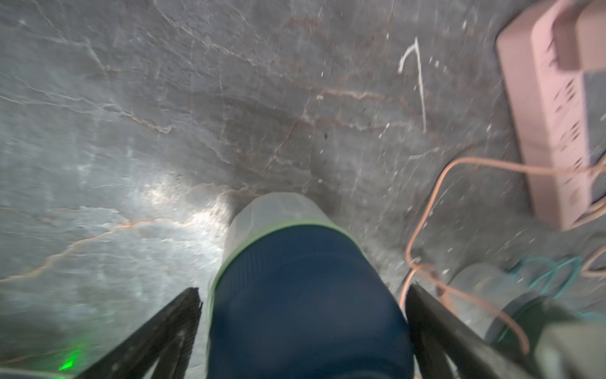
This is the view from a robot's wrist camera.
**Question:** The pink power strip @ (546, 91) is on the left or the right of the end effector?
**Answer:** Right.

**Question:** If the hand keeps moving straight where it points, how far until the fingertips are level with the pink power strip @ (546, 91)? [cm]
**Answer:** Around 13 cm.

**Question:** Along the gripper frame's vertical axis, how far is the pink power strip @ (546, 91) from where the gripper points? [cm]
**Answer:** Up: 7 cm.

